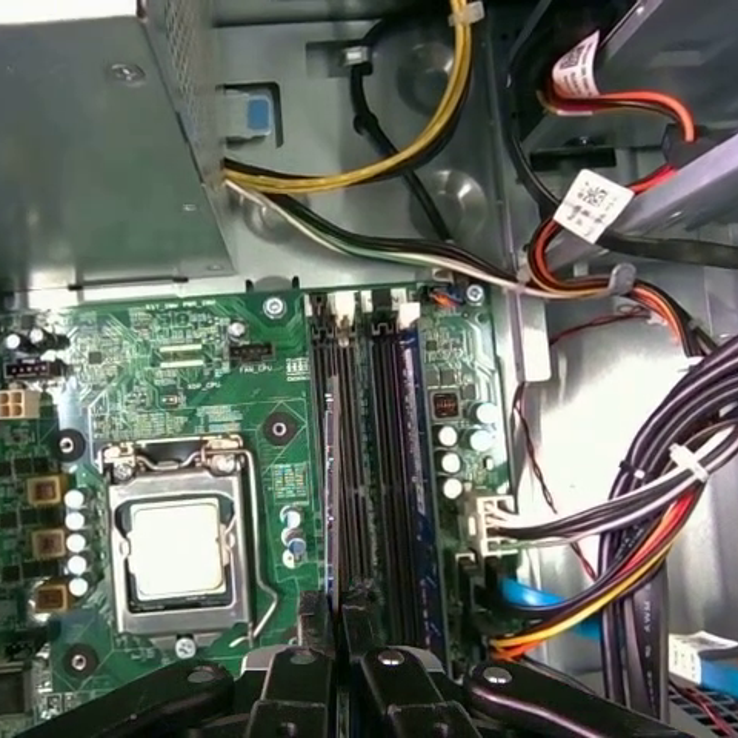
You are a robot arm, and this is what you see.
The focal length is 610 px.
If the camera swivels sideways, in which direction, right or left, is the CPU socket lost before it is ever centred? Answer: right
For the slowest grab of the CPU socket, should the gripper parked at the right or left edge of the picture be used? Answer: right
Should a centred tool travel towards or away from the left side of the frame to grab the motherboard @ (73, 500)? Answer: towards
